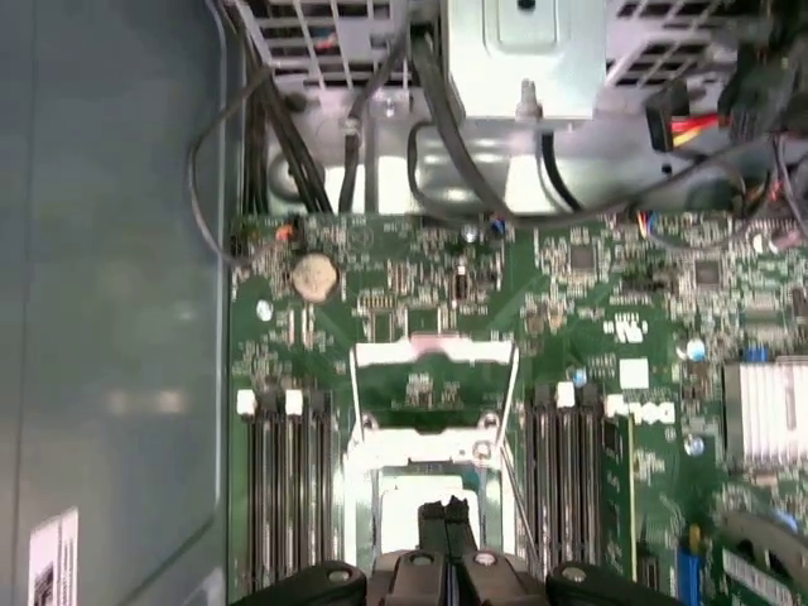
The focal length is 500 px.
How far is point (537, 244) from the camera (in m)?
0.231
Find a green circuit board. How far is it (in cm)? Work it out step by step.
Position in the image: (624, 328)
Edges: (232, 407), (724, 411)
Size in pixels = sqrt((724 - 232)^2 + (411 - 407)^2) = 492 px
Real size: about 21.9 cm
Depth = focal length * real size / size in pixels = 500 * 21.9 / 492 = 22.3 cm
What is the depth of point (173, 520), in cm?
17.7
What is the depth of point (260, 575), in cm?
21.9
